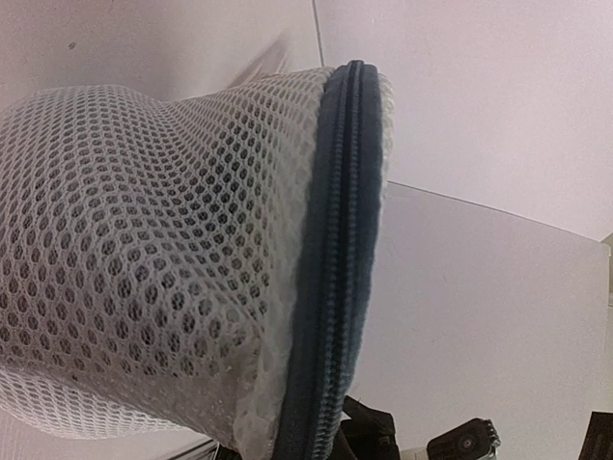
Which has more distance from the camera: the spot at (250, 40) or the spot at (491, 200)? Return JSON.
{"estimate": "spot at (491, 200)"}

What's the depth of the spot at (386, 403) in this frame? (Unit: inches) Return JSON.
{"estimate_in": 29.5}

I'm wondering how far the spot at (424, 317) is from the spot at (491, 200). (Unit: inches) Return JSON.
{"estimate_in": 16.0}

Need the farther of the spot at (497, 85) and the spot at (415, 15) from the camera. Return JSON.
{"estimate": "spot at (497, 85)"}

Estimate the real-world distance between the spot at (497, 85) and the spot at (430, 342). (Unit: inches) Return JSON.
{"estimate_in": 25.1}

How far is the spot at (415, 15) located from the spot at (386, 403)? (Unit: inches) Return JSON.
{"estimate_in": 33.8}

